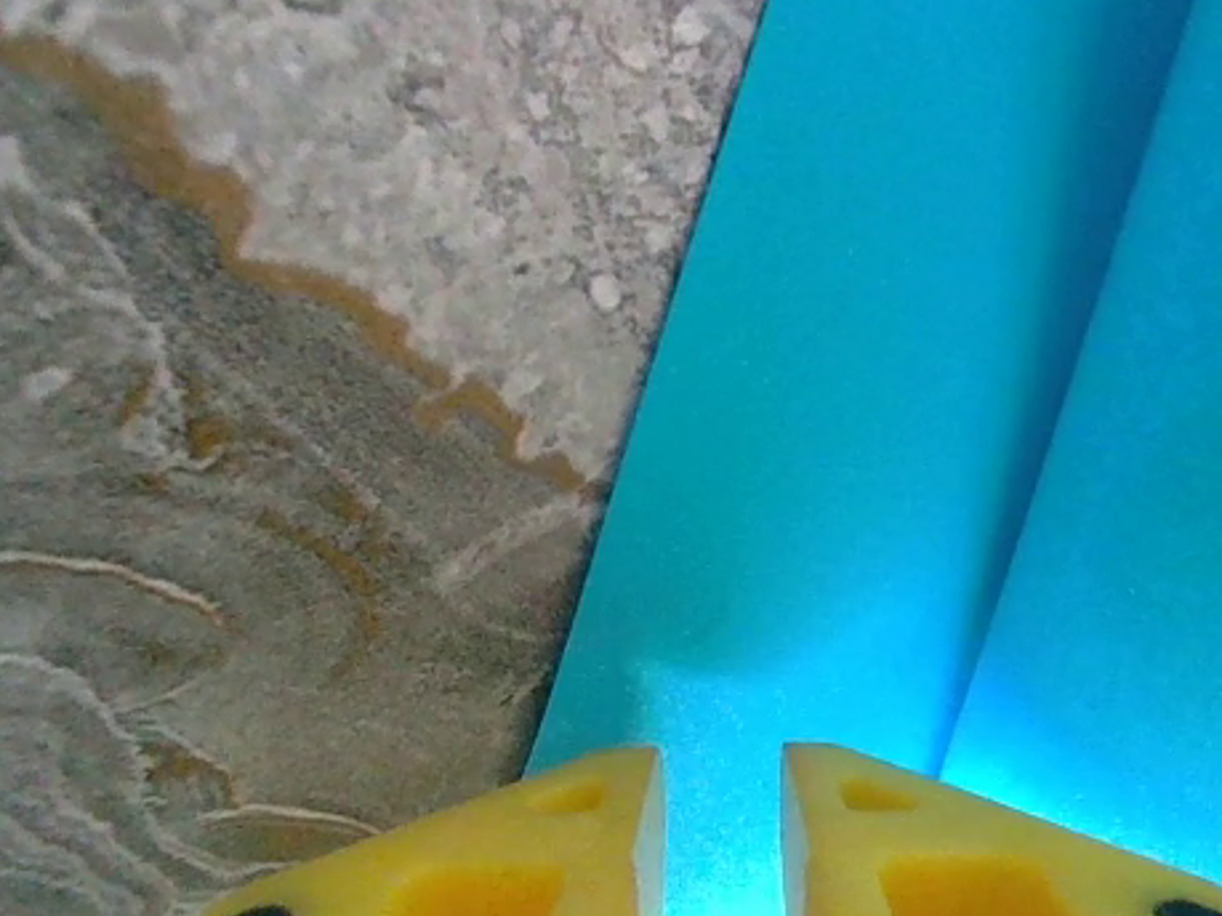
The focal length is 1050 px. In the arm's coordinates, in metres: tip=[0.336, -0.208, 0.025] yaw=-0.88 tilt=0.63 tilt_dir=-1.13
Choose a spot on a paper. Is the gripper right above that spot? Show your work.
Paper: pixel (1036, 302)
Where the gripper would land: (656, 727)
Gap right in the image: about 0.044 m
Gap up in the image: about 0.033 m
Image right, in the arm's axes = (cos(yaw), sin(yaw)) = (cos(-0.88), sin(-0.88)) = (0.637, -0.771)
Image up, in the arm's axes = (-sin(yaw), cos(yaw)) = (0.771, 0.637)
Move = gap right * image right + gap up * image up = 0.044 * (0.637, -0.771) + 0.033 * (0.771, 0.637) = (0.053, -0.013) m
Target = tip + move = (0.336, -0.208) + (0.053, -0.013) = (0.389, -0.221) m
Length of the move = sqrt(0.053^2 + (-0.013)^2) = 0.055 m
Lined up (within 0.02 m)? 0.055 >= 0.02, so no
